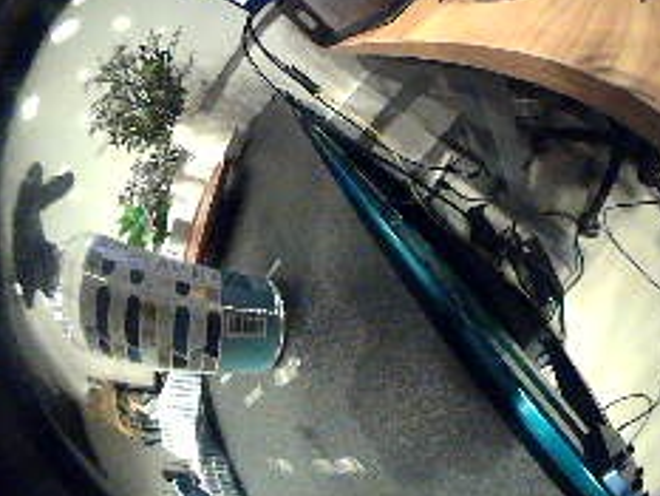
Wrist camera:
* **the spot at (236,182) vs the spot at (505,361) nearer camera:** spot at (505,361)
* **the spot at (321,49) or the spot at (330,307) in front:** spot at (330,307)
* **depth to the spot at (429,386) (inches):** 2.6
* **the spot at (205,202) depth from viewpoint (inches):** 17.5
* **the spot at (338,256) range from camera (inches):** 4.6
